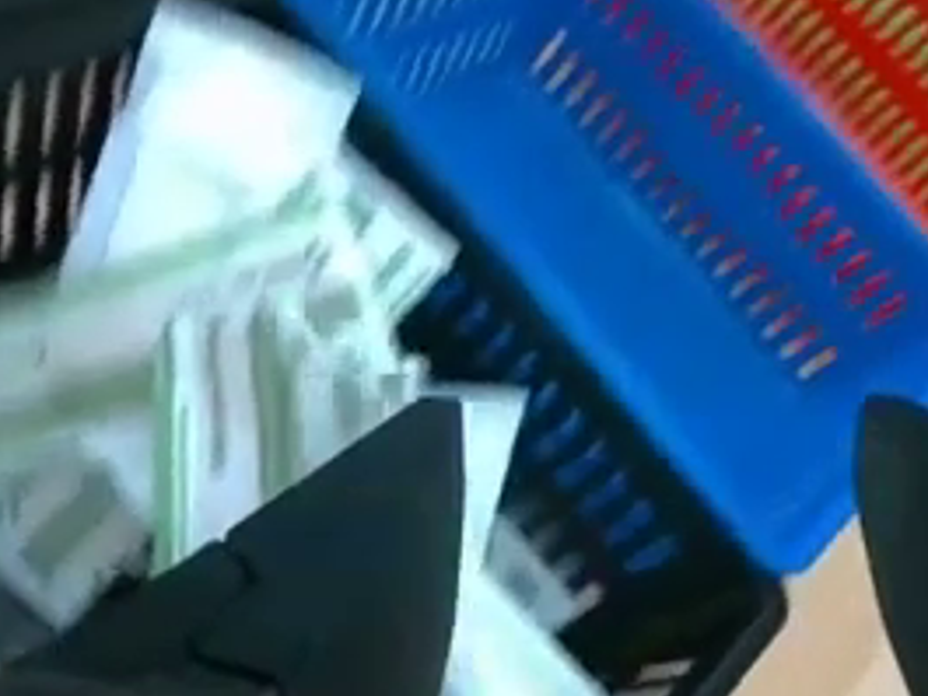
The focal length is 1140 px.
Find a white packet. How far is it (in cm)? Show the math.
Location: (243, 103)
Endpoints: (113, 130), (283, 194)
Apparent span = √((283 − 113)² + (194 − 130)²) = 182 px
True span ≈ 3.1 cm
Distance = focal length × true span / apparent span = 1140 × 3.1 / 182 = 19.4 cm
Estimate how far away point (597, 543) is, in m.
0.216
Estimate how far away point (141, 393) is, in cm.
19.2
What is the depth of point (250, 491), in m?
0.169
